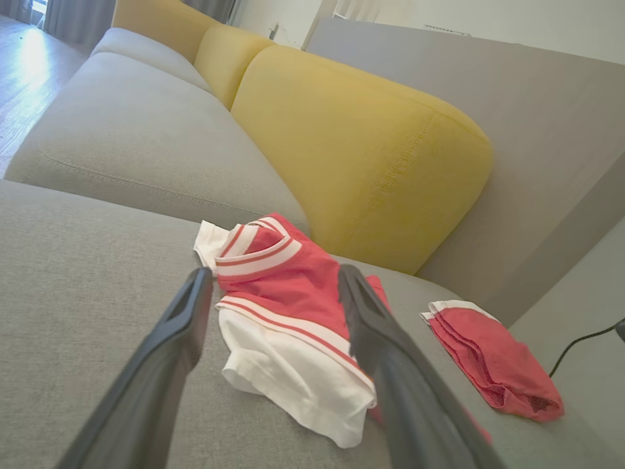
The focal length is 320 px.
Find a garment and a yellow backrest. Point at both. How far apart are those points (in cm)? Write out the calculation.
Garment: at (291, 363), depth ~ 23.0 cm
Yellow backrest: at (378, 154), depth ~ 64.5 cm
Difference across the image ~ 34.2 cm
Depth difference = 64.5 - 23.0 = 41.5 cm
Distance = sqrt(difference across the image**2 + depth difference**2) = sqrt(34.2**2 + 41.5**2) = 53.8 cm
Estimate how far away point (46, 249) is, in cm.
25.5
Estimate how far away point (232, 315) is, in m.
0.264
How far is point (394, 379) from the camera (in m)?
0.070
